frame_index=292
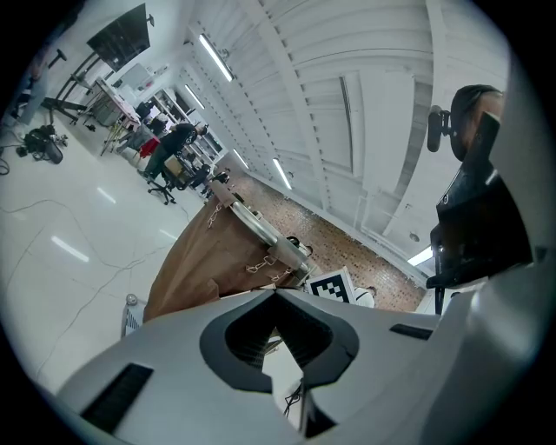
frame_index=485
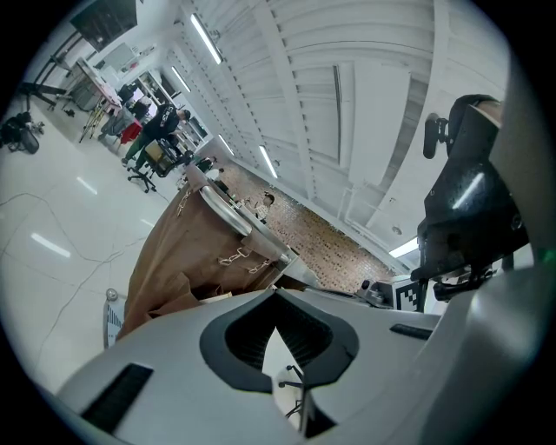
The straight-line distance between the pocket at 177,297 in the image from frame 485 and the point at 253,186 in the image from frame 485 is 4.58 m.
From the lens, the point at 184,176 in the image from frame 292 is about 2.06 m away.
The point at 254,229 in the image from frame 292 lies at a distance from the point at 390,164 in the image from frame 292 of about 2.08 m.
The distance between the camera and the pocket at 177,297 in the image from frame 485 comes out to 0.21 m.
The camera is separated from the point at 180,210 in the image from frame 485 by 0.24 m.
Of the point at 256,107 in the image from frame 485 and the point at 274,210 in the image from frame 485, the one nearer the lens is the point at 256,107 in the image from frame 485.
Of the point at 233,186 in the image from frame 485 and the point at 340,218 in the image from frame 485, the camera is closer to the point at 340,218 in the image from frame 485.
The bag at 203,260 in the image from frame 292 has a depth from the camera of 0.26 m.
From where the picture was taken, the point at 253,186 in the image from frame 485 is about 4.53 m away.
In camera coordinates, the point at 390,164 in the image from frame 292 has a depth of 1.39 m.
